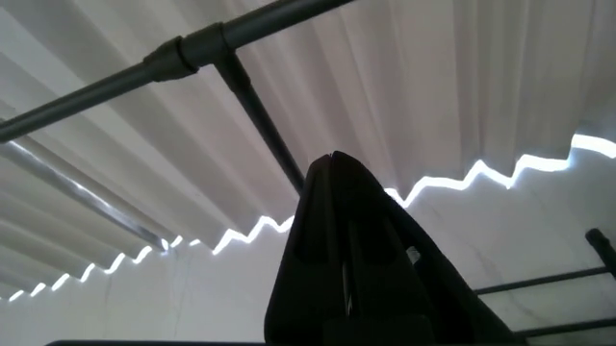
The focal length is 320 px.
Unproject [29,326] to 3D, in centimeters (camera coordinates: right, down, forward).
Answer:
(-152.2, 82.9, 169.9)

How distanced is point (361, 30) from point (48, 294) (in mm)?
2187

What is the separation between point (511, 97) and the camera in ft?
3.281

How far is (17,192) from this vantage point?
1.259 metres

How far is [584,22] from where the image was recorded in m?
0.837

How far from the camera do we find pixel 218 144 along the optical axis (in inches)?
42.68

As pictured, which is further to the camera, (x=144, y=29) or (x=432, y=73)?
(x=432, y=73)

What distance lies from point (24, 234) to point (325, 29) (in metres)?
1.657

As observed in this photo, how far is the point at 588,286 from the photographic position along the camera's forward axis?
96.8 cm

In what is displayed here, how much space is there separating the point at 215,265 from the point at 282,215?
423mm

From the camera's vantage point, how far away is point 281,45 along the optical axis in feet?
2.734

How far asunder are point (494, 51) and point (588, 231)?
69.4 centimetres

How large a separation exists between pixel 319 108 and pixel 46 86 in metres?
0.761

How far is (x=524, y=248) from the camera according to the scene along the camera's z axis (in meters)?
1.092

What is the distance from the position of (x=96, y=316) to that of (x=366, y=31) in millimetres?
1816

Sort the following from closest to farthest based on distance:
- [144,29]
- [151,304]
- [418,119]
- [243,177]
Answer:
[144,29] < [418,119] < [243,177] < [151,304]

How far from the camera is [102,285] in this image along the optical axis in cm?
168.5

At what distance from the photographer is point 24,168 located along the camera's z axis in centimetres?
117.1

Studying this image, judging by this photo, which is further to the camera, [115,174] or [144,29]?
[115,174]

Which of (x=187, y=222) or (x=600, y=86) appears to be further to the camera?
(x=187, y=222)

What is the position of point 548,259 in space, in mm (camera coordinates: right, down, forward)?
(808, 283, 1046)

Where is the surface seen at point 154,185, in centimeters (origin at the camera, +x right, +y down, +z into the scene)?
(-58.4, 4.3, 119.3)

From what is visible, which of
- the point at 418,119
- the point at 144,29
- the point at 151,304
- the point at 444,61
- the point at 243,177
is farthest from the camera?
the point at 151,304
